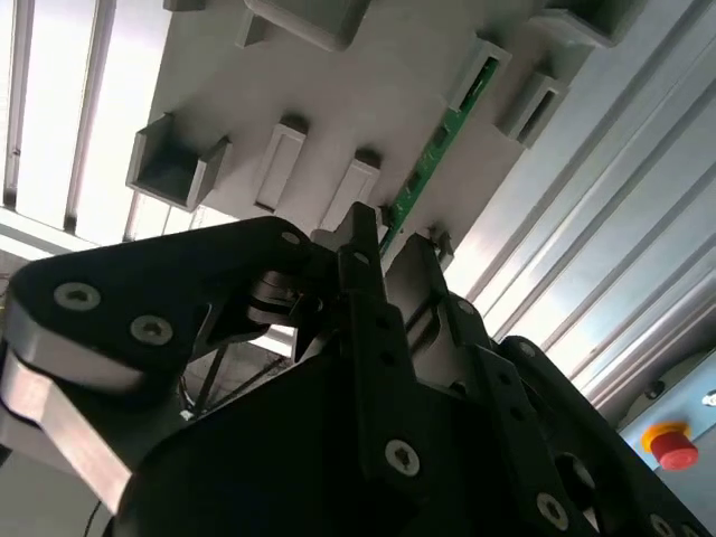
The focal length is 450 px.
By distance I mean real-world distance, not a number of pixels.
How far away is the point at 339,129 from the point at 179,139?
3.78 inches

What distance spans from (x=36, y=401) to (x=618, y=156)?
0.993ft

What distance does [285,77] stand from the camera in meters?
0.244

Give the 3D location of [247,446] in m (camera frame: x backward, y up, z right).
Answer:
(-0.064, -0.026, -0.016)

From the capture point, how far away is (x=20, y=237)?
310mm

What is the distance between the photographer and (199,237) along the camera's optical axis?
3.88 inches

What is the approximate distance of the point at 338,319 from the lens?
0.314 ft

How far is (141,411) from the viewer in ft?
0.228

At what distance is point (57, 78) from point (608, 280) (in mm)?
377

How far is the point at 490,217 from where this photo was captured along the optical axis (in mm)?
292

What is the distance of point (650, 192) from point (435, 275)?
0.223 meters

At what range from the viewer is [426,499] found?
6.1cm

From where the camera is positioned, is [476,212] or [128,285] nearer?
[128,285]

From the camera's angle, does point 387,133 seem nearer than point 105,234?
Yes

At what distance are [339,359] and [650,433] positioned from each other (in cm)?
35.7

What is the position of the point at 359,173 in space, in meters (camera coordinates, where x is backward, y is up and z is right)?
(-0.261, 0.054, 0.002)

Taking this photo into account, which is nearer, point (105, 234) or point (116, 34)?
point (116, 34)

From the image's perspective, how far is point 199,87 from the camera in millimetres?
248

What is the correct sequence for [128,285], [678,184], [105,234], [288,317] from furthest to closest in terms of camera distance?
[105,234] → [678,184] → [288,317] → [128,285]

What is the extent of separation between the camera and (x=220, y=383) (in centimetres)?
152.6

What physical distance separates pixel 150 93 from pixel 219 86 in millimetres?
45

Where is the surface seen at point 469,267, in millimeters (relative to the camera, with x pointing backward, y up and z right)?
(-313, -2, 80)

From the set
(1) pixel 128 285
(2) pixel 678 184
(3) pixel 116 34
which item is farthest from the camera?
(2) pixel 678 184
